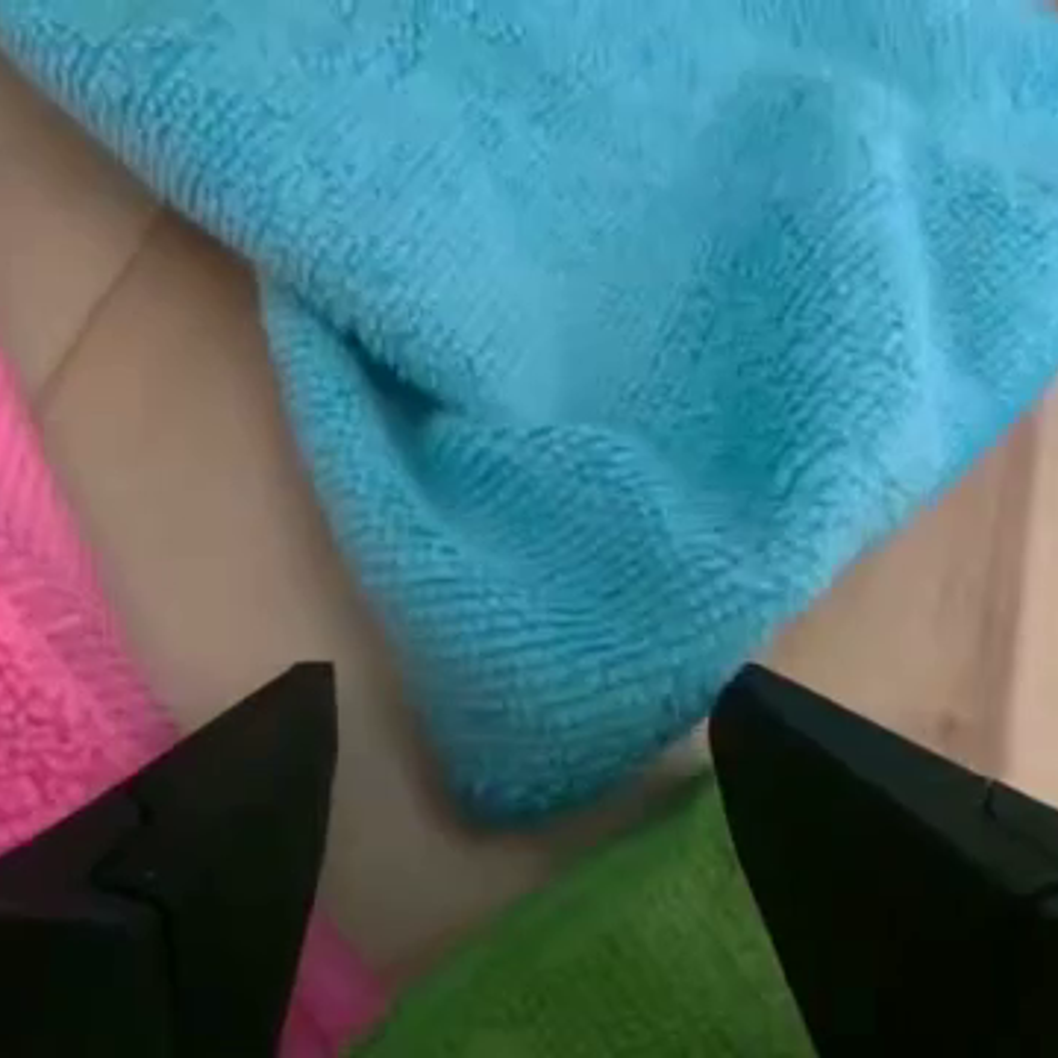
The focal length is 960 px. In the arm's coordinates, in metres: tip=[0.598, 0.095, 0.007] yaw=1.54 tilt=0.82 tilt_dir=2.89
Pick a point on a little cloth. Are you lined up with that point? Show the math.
Little cloth: at (621, 968)
Spot straight below the gripper: (541, 697)
Error right in the image: about 0.008 m
Error up in the image: about -0.029 m
Image right, in the arm's axes = (cos(yaw), sin(yaw)) = (cos(1.54), sin(1.54)) = (0.031, 1.000)
Image up, in the arm's axes = (-sin(yaw), cos(yaw)) = (-1.000, 0.031)
Move = error right * image right + error up * image up = 0.008 * (0.031, 1.000) + (-0.029) * (-1.000, 0.031) = (0.029, 0.007) m
Target = tip + move = (0.598, 0.095) + (0.029, 0.007) = (0.627, 0.102) m
Distance to move = sqrt(0.029^2 + 0.007^2) = 0.030 m
Lined up (within 0.02 m)? 0.030 >= 0.02, so no
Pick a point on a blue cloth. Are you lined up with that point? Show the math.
Blue cloth: at (695, 251)
Spot straight below the gripper: (541, 697)
Error right in the image: about 0.023 m
Error up in the image: about 0.064 m
Image right, in the arm's axes = (cos(yaw), sin(yaw)) = (cos(1.54), sin(1.54)) = (0.031, 1.000)
Image up, in the arm's axes = (-sin(yaw), cos(yaw)) = (-1.000, 0.031)
Move = error right * image right + error up * image up = 0.023 * (0.031, 1.000) + 0.064 * (-1.000, 0.031) = (-0.063, 0.025) m
Target = tip + move = (0.598, 0.095) + (-0.063, 0.025) = (0.535, 0.120) m
Distance to move = sqrt((-0.063)^2 + 0.025^2) = 0.068 m
Lined up (within 0.02 m)? 0.068 >= 0.02, so no
